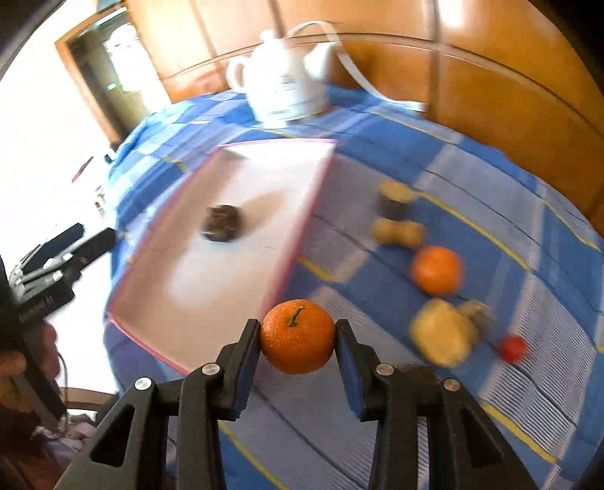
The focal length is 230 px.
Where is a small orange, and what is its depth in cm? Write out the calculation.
Position in the image: (298, 330)
Edge pixels: (260, 336), (335, 336)
Span in pixels = 335 - 260 = 75 px
Real span ≈ 3.6 cm
Distance from the camera = focal length * real span / span in pixels = 230 * 3.6 / 75 = 11.0 cm
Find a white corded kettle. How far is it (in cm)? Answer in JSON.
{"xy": [284, 80], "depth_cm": 29.5}
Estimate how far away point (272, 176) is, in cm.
28.8
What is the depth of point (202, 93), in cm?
78.6
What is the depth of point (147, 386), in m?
0.062
